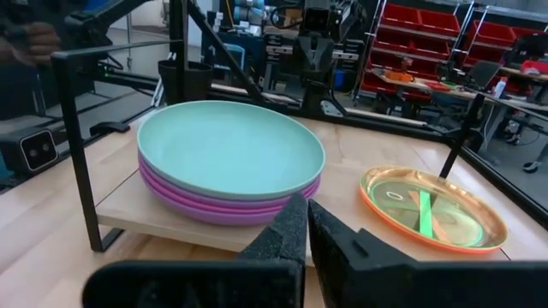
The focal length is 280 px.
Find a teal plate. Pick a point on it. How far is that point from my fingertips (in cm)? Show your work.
Where the fingertips would meet: pixel (303, 202), depth: about 10.9 cm
Teal plate: pixel (233, 151), depth: about 32.4 cm
Ahead = object depth - fingertip depth = 32.4 - 10.9 = 21.5 cm
Right of the fingertips: about -6.1 cm
Down from the fingertips: about -2.3 cm
Straight-line distance = sqrt(ahead^2 + right^2 + down^2) = sqrt(21.5^2 + (-6.1)^2 + (-2.3)^2) = 22.5 cm
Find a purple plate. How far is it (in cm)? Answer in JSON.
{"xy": [216, 202], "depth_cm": 22.6}
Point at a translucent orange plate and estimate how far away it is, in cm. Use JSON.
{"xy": [425, 206], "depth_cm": 32.8}
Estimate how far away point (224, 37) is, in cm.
250.9
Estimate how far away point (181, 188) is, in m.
0.23
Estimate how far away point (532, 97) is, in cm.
305.5
